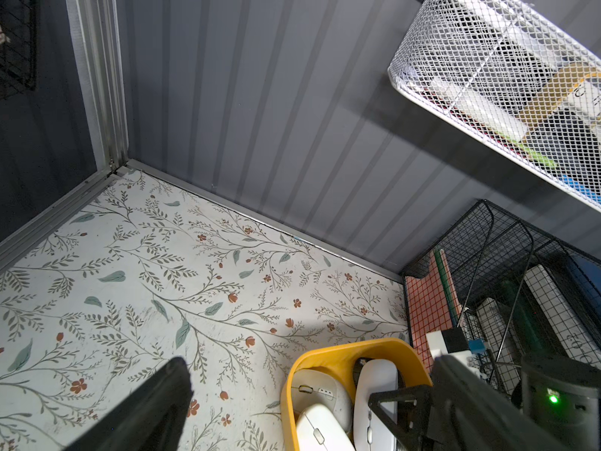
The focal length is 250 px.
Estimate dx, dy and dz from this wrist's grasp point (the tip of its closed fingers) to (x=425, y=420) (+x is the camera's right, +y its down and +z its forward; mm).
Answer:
(127, 139, 163)

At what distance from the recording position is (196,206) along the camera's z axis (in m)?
0.524

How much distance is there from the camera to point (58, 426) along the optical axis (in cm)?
27.2

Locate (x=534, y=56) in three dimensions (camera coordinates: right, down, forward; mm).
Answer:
(275, -185, 287)

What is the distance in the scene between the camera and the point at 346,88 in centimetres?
41.0

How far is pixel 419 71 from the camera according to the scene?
321 mm

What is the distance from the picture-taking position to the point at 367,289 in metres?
0.556

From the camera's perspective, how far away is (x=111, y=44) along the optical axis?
16.51 inches

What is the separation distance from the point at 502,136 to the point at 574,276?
1.219ft

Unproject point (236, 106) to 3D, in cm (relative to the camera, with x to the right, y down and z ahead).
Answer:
(-11.5, -20.2, 46.1)

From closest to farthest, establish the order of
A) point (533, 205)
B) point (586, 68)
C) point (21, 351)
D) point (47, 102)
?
point (586, 68), point (21, 351), point (47, 102), point (533, 205)

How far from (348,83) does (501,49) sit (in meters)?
0.198

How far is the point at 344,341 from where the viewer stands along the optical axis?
458 millimetres

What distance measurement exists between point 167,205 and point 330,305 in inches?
14.46

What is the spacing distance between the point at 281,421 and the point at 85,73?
1.925 ft

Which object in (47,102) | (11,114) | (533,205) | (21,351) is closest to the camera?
(21,351)

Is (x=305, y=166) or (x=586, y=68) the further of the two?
(x=305, y=166)

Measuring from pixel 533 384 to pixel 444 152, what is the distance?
35.0 cm

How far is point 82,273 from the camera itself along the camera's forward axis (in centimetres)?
37.2

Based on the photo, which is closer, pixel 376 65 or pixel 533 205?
pixel 376 65

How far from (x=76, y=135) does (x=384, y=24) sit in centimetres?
54.1

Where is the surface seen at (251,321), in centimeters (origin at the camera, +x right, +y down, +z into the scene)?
(-7.9, 14.7, 41.8)

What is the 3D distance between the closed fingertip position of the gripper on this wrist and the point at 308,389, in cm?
30.1

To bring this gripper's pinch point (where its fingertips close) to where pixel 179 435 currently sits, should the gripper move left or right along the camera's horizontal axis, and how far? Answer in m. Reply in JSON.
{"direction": "left", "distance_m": 0.046}

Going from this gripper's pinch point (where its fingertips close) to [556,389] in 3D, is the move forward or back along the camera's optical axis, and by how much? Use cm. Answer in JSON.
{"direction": "forward", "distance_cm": 9.8}

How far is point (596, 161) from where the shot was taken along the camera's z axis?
29.8cm
